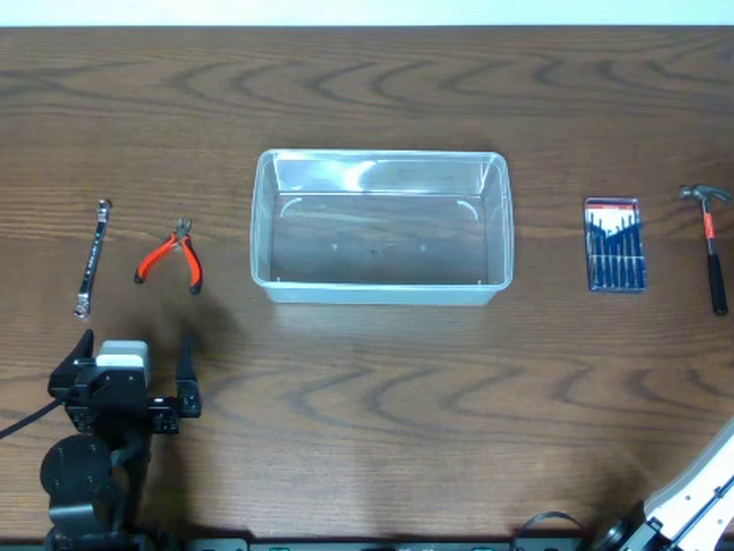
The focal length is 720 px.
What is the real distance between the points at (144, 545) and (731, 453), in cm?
53.2
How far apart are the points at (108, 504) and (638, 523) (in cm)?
49.6
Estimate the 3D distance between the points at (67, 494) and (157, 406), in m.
0.136
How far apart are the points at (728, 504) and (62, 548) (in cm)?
59.9
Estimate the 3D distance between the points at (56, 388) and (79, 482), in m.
0.151
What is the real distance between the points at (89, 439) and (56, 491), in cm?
4.7
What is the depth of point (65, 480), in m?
0.579
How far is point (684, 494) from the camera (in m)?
0.673
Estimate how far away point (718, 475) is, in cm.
65.9
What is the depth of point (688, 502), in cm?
67.0
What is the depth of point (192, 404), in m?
0.732
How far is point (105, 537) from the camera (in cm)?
61.5
